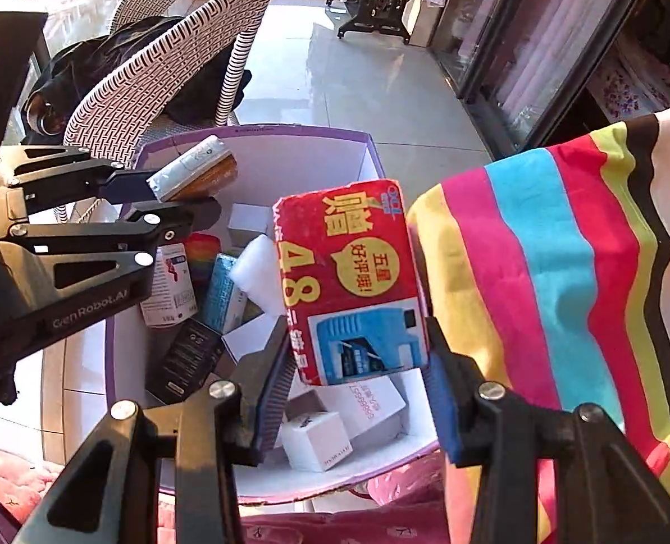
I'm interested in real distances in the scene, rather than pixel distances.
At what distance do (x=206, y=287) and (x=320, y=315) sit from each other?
249 millimetres

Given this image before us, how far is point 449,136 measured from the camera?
3.990 ft

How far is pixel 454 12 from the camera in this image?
1292mm

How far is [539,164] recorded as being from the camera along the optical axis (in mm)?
245

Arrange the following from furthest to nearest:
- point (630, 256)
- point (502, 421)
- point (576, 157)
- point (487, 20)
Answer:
point (487, 20) → point (576, 157) → point (630, 256) → point (502, 421)

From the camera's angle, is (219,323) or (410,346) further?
(219,323)

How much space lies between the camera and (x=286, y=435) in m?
0.264

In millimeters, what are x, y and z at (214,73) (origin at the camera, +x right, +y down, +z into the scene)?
(-192, -298, 445)

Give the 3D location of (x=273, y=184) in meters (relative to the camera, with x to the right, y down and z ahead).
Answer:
(-0.072, -0.100, 0.387)

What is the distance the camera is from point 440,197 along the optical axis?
0.857 ft

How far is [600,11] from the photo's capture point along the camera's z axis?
0.546 m

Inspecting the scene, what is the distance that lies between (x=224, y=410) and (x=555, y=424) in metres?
0.078

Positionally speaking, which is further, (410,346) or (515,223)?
(515,223)

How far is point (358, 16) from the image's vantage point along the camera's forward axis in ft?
4.452

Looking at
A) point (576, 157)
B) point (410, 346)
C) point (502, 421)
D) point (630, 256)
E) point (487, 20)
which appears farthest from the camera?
point (487, 20)

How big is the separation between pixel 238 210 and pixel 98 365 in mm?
664

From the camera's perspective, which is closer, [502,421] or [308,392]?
[502,421]

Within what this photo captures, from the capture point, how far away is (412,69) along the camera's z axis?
1.413 meters

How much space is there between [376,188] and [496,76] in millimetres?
1494

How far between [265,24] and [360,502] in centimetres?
205.9

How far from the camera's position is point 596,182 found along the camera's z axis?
0.234m

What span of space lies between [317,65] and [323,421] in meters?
1.489

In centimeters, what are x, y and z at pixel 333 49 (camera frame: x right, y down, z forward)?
(-2.4, -106.1, 141.5)
